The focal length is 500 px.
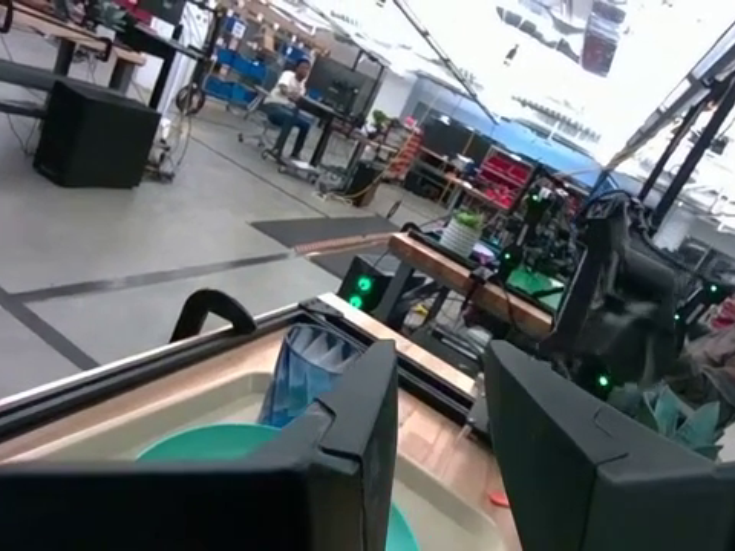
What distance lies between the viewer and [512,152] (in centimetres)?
516.7

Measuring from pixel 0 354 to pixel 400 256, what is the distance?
140.3 centimetres

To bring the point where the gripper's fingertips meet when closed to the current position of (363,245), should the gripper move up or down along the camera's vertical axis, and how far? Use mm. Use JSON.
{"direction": "up", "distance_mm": 307}

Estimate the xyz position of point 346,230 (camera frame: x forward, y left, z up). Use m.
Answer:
(5.024, 0.197, 0.453)

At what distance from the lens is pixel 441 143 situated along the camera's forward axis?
551.1cm

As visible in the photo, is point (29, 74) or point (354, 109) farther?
point (354, 109)

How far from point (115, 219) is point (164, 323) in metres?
1.141

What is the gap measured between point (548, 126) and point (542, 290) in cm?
361.6

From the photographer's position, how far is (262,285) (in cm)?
314.2

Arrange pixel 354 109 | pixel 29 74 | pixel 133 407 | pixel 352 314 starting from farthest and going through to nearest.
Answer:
pixel 354 109 → pixel 29 74 → pixel 352 314 → pixel 133 407

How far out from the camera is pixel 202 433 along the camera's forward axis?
0.447 m

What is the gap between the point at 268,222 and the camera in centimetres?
435.6

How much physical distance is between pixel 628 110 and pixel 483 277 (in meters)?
3.947

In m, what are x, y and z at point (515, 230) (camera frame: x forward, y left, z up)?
(2.059, -0.626, 0.192)

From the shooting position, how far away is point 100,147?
10.705 ft

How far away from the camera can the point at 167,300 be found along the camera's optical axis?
2533 mm

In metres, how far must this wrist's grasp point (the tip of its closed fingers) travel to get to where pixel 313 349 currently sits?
0.437

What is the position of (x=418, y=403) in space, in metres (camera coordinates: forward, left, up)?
(0.739, -0.078, -0.191)

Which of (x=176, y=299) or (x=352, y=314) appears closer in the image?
(x=352, y=314)

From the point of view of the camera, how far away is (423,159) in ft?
18.400

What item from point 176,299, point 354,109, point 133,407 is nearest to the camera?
point 133,407

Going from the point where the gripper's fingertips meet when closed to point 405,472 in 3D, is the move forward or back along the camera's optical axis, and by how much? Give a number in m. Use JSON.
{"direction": "forward", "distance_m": 0.446}

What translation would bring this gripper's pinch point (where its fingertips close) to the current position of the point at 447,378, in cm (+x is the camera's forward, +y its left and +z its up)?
(72.5, -11.8, -15.5)

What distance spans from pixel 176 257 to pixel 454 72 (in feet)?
11.690

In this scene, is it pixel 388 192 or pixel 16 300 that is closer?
pixel 16 300

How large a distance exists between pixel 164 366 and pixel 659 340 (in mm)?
536

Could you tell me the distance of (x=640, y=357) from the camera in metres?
0.523
